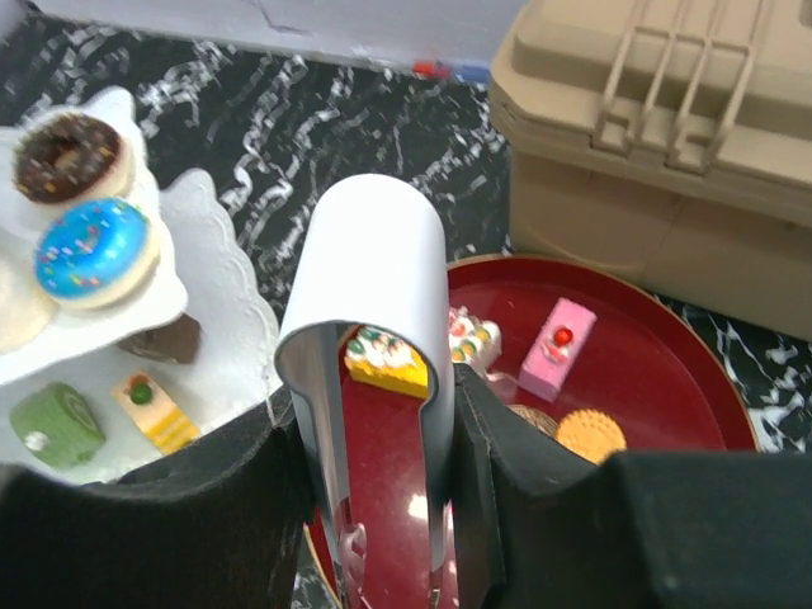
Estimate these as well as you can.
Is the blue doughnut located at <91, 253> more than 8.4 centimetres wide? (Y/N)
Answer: N
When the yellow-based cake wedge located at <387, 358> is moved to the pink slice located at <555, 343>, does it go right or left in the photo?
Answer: right
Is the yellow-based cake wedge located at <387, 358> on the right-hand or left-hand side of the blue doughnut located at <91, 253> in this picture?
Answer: right
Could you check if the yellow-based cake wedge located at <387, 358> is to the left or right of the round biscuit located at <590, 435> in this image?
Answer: left
